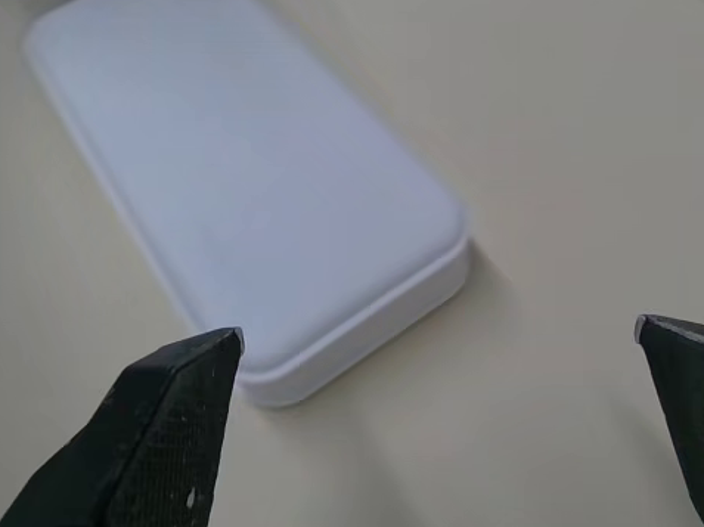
Prompt: I want to know how far the point at [171, 400] is from the camera. Round it.
Response: 7 cm

Prompt: Depth to the point at [378, 238], please. Round it.
Response: 17 cm

Prompt: So how far away from us is the point at [192, 372] in this picture? Round it.
Response: 8 cm

Prompt: How far back from the lens is the point at [295, 31]? Round it.
Response: 26 cm

Prompt: So which is further, the point at [323, 487] or the point at [374, 173]?
Response: the point at [374, 173]

Prompt: Along the viewing direction, how far away is the point at [405, 374]? Round it.
Response: 17 cm

Prompt: how far apart the point at [323, 487] and the point at [192, 372]
Round it.
Response: 9 cm

